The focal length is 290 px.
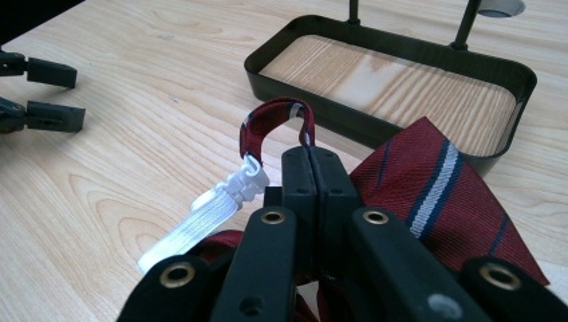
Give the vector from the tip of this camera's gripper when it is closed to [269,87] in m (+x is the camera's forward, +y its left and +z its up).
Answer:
(0.124, 0.020, 0.066)

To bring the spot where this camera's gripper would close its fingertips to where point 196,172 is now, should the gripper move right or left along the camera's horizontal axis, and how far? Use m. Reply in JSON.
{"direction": "left", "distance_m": 0.076}

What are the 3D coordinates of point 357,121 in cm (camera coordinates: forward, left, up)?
(20.0, -5.0, 2.7)

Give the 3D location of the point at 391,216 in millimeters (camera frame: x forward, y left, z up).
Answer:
(71, -27, -14)

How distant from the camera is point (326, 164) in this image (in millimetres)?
96

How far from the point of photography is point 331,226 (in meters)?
0.080

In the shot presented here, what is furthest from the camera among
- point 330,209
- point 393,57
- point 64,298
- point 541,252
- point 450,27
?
point 450,27

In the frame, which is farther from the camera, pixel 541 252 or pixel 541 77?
pixel 541 77

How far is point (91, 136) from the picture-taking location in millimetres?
267

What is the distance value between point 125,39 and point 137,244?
0.293m

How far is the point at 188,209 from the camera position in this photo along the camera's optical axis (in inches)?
8.02

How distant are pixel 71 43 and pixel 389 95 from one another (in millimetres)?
409

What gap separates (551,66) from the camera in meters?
0.235

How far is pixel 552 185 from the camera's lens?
0.176 metres

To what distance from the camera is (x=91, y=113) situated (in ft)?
0.942

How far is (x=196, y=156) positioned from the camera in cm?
23.3

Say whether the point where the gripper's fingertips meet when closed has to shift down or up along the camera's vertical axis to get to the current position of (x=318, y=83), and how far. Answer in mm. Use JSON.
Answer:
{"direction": "up", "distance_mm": 72}

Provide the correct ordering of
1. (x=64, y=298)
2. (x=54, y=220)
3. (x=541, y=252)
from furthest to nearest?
(x=54, y=220)
(x=64, y=298)
(x=541, y=252)

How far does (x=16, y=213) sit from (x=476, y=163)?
1.060 ft

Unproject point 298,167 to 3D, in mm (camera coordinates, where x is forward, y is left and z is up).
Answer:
(96, -5, -2)

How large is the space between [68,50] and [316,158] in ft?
1.391

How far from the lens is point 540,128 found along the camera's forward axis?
7.94 inches

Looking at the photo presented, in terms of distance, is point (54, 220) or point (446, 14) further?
point (446, 14)

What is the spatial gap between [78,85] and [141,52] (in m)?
0.077

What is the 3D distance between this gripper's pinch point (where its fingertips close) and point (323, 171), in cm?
2.2

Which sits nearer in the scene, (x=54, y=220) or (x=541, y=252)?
(x=541, y=252)
